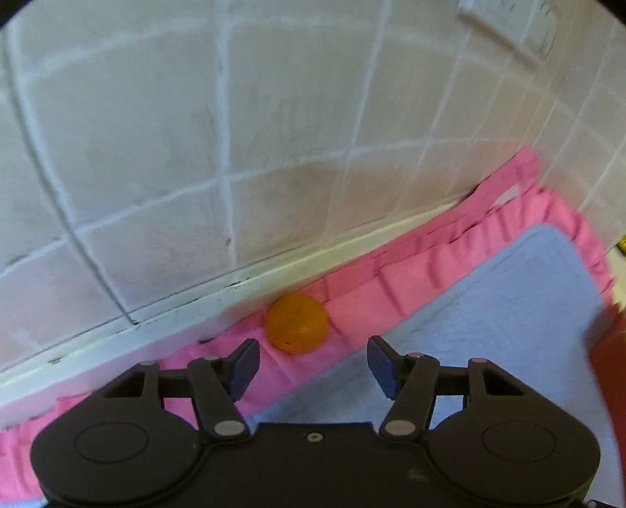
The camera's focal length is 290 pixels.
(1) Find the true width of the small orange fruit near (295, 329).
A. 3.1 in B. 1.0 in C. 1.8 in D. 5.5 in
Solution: C. 1.8 in
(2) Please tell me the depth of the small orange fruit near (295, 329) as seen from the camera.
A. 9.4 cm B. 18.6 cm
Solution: B. 18.6 cm
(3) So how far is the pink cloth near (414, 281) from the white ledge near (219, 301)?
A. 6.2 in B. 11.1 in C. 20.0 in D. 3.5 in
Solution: A. 6.2 in
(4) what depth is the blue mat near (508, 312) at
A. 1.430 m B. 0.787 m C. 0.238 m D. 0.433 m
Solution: C. 0.238 m
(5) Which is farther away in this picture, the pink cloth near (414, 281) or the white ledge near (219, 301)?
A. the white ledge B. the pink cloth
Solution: B. the pink cloth
